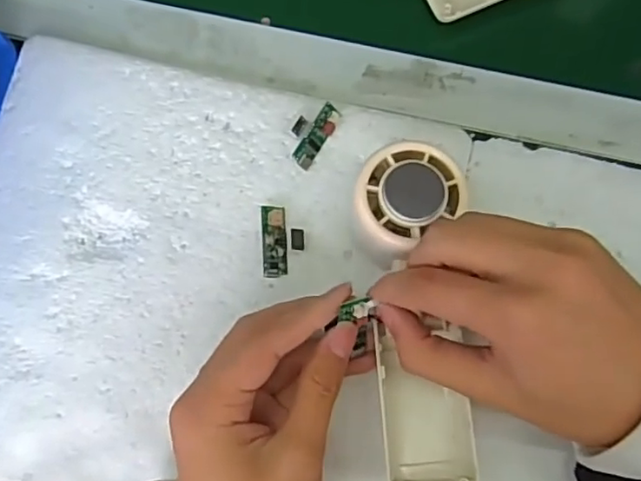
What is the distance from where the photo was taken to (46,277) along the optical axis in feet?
1.09

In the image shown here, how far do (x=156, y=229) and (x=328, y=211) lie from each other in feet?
0.32

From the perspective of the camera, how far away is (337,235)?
34.0 cm

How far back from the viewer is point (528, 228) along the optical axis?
0.808 feet

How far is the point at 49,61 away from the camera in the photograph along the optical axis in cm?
35.9

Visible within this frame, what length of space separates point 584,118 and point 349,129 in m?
0.15

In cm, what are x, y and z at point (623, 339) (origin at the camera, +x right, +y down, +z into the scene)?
(11.4, 3.8, 22.8)

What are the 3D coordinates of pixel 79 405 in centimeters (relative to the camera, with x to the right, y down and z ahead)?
(-12.8, 8.8, 32.1)

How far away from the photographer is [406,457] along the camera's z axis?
29.5 centimetres

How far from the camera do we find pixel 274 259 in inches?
13.08

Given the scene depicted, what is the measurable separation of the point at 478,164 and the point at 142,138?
0.640 ft

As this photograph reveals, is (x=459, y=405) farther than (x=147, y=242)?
No

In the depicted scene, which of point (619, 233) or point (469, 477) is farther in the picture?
point (619, 233)

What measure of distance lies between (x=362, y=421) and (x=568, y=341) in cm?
13.8

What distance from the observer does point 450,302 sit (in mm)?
241

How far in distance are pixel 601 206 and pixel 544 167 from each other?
40 millimetres

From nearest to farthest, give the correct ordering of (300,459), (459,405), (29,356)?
(300,459) → (459,405) → (29,356)

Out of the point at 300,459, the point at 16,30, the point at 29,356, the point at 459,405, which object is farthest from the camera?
the point at 16,30

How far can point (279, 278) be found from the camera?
33.5cm

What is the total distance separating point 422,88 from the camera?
373 mm

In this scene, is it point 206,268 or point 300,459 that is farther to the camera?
point 206,268

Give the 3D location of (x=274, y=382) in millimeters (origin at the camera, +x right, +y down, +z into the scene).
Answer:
(-23, 71, 303)

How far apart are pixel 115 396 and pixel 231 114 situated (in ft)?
0.56
